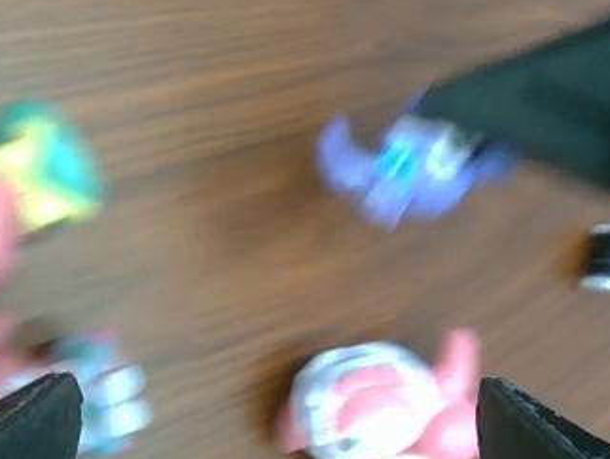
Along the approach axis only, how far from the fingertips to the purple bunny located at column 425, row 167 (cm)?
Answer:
~10.8 cm
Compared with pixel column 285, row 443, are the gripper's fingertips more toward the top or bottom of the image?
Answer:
top
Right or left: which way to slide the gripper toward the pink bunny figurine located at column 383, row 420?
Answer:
right
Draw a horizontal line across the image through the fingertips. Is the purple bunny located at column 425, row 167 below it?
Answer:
no
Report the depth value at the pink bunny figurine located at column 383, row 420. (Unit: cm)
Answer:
~26.1 cm
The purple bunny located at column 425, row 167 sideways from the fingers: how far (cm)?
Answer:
right: 4.5 cm
